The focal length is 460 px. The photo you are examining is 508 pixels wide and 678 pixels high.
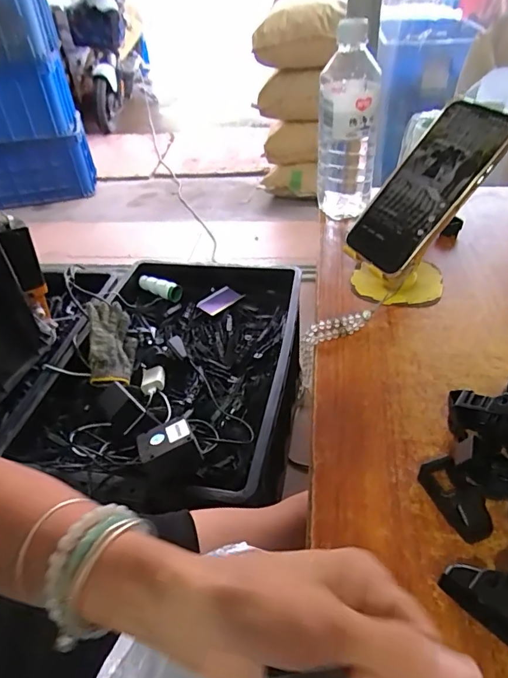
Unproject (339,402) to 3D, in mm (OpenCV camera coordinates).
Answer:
(66, 50, 357)

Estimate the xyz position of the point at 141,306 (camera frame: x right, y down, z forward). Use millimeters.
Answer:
(-258, -76, 1058)

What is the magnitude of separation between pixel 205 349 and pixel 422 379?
628mm

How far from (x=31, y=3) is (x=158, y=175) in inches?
34.98

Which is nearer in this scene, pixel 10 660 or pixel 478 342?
pixel 10 660

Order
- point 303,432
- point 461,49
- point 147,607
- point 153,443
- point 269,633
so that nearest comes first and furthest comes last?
point 269,633
point 147,607
point 153,443
point 303,432
point 461,49

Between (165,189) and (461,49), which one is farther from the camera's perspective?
(165,189)

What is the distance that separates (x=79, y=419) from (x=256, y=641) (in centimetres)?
72.1

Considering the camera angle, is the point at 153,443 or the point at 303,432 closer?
the point at 153,443

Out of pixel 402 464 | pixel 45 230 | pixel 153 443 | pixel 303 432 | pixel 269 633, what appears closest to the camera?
pixel 269 633

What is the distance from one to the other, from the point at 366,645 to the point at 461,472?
6.25 inches

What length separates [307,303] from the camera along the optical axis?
152.2 cm

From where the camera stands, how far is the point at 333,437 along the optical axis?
1.097 feet

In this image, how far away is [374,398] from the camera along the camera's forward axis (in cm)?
35.9

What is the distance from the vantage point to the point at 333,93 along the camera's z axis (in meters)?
0.517

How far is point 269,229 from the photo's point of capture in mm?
1852

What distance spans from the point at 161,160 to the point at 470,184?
2628 millimetres

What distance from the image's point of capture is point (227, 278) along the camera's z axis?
3.570 ft

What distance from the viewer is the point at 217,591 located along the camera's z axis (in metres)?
0.188

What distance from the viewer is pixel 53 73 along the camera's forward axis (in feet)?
6.577

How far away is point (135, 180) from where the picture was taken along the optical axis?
2.537 meters

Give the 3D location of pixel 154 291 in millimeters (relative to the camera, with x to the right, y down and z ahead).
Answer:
(-235, -112, 1083)

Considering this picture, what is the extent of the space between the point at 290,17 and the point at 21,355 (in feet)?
5.042
